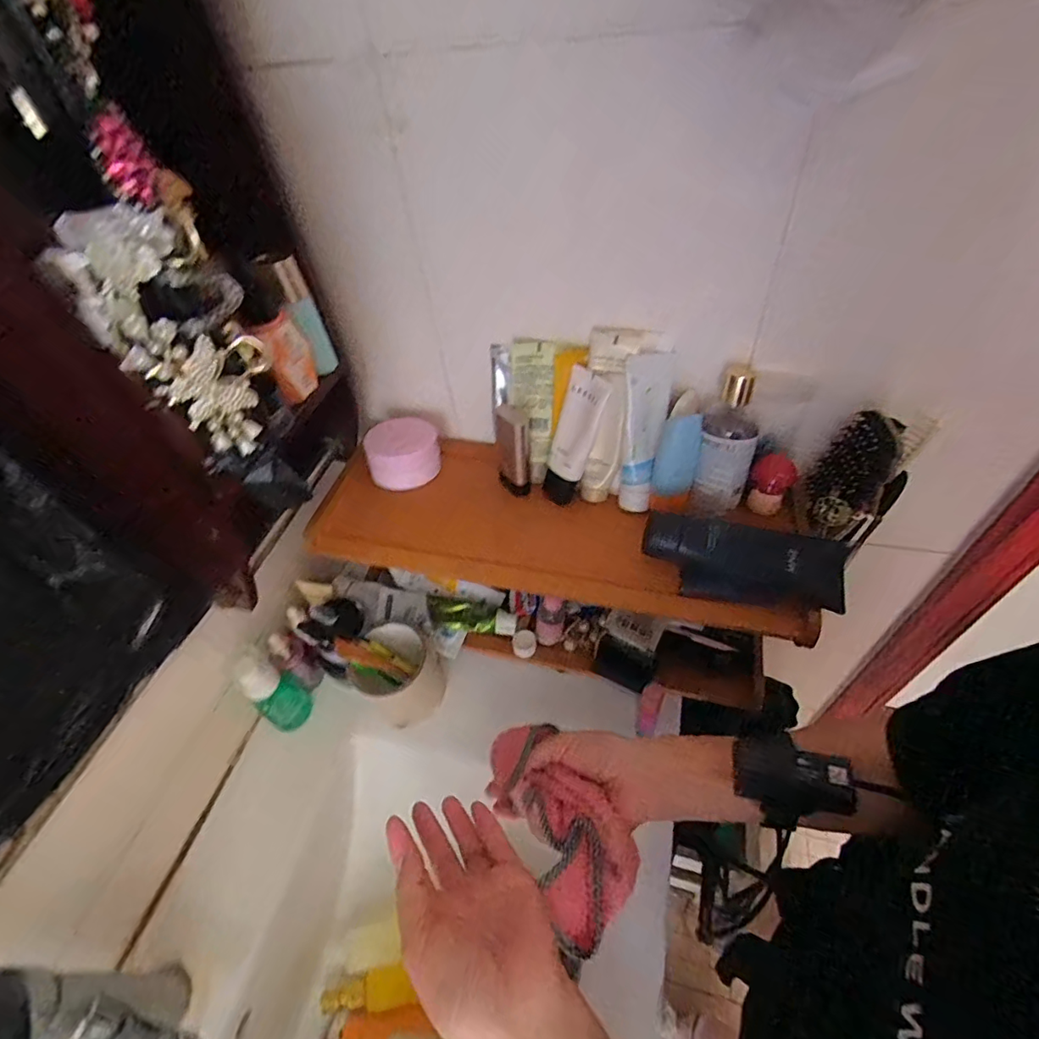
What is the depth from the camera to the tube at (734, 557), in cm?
47.2
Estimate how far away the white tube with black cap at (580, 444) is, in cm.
52.3
